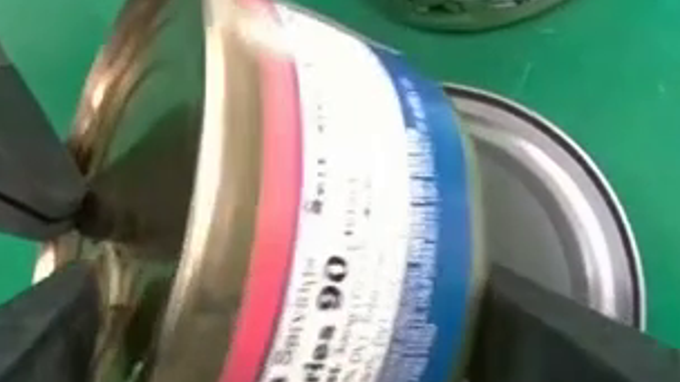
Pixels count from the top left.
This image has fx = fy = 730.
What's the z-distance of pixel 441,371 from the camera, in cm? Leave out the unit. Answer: 9.6
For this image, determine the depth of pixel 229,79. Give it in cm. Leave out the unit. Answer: 8.4
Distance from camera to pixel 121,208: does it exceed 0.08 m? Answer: yes
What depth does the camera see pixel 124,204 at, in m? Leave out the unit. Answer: 0.122
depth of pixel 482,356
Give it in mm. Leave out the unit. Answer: 103
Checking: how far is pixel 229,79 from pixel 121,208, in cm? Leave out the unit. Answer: 4.9
